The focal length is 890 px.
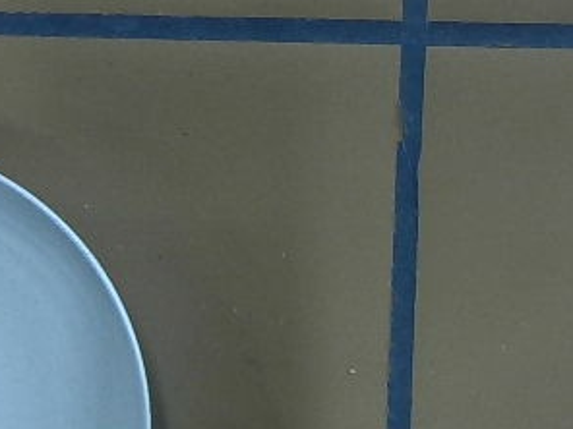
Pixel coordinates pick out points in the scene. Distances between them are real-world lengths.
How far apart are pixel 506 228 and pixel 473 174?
26 mm

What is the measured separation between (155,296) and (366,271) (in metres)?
0.091

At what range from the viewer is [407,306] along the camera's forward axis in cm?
37.3

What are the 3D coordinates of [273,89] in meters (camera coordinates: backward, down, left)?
(-0.375, -0.053, 0.005)

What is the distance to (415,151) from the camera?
0.368 meters

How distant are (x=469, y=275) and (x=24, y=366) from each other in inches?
7.56

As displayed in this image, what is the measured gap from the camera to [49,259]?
0.382m

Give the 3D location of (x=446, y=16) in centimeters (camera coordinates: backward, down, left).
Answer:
(-36.3, -8.2, -6.6)

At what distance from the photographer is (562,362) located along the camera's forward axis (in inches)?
14.38

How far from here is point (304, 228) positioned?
0.377 meters

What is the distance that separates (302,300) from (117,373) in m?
0.082

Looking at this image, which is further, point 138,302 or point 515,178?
point 138,302

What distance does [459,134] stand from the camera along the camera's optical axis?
36.5 centimetres

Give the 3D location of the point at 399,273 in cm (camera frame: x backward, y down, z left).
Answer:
(-37.2, 2.5, -4.7)

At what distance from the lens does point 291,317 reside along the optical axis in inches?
14.96

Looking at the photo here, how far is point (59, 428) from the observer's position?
0.391m

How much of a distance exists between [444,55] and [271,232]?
0.103 metres

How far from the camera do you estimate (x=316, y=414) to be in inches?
15.00

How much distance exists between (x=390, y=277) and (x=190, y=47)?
0.128 meters

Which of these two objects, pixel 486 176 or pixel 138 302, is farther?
pixel 138 302
